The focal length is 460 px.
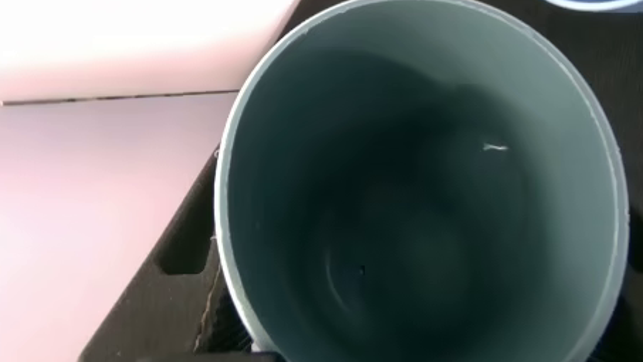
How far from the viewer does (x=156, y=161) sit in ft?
1.523

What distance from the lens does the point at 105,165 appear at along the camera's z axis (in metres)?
0.445

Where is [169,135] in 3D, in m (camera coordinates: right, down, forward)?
(-0.155, -0.047, 0.482)

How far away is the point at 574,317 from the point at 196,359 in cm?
6.4

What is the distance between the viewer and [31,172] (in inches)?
16.41

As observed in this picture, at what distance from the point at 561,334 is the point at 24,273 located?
0.412 meters

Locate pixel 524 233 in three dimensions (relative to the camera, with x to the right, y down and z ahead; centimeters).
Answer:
(5.1, 1.3, 11.2)

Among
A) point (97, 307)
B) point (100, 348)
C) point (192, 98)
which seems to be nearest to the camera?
point (100, 348)

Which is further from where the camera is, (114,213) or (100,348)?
(114,213)

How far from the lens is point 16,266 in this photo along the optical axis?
382 mm

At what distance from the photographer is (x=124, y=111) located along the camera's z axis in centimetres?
47.6

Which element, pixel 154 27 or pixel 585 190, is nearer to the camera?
pixel 585 190

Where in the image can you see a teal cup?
(418,200)

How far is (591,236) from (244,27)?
416 mm

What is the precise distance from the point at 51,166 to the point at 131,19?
15.1cm

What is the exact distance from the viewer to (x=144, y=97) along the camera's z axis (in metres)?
0.495

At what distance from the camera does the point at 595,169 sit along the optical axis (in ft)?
0.267

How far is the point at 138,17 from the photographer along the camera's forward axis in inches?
15.50
